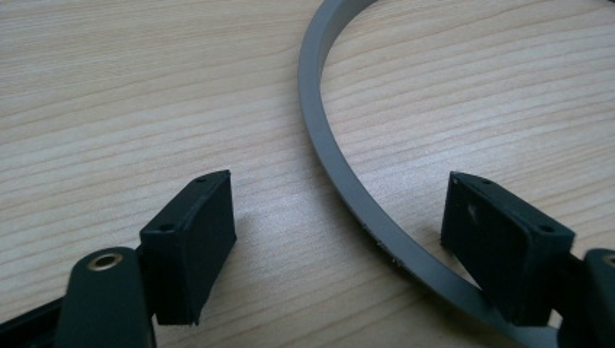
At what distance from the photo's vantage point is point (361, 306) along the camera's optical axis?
0.093 metres

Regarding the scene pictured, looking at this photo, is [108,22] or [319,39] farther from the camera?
[108,22]

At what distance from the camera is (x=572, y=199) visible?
0.364ft

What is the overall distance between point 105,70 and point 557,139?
196 mm

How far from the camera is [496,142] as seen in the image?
0.123m

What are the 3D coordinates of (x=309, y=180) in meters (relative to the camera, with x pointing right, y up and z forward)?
(0.001, -0.002, 0.114)

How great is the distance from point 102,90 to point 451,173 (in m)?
0.144

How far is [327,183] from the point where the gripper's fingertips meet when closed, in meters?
0.005

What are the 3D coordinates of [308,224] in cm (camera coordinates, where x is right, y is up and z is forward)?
(0.0, -1.7, 10.6)

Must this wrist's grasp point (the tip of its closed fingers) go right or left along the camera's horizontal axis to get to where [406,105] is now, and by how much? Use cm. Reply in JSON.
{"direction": "right", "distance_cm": 3.1}

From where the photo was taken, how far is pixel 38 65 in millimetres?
144

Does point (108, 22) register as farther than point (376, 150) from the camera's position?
Yes

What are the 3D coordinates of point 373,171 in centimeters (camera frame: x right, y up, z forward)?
(2.5, 0.1, 11.6)

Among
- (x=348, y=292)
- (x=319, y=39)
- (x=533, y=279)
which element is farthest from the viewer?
(x=319, y=39)

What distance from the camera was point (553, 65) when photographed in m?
0.146

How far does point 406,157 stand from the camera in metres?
0.120

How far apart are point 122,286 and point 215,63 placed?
117mm

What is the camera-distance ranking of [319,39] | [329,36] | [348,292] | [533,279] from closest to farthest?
[533,279]
[348,292]
[319,39]
[329,36]

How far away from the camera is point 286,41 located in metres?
0.153

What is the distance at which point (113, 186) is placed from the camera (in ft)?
0.372

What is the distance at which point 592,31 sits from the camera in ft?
0.520

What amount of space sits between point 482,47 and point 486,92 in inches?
1.20

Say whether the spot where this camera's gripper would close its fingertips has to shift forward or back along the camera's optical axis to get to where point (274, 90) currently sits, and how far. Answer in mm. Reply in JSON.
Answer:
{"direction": "forward", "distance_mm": 24}

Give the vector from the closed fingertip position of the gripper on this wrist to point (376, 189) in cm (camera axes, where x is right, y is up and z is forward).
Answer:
(1.4, 0.1, 0.0)

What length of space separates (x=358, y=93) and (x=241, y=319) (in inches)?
3.88

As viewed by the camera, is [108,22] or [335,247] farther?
[108,22]

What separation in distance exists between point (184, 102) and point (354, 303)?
4.09 inches
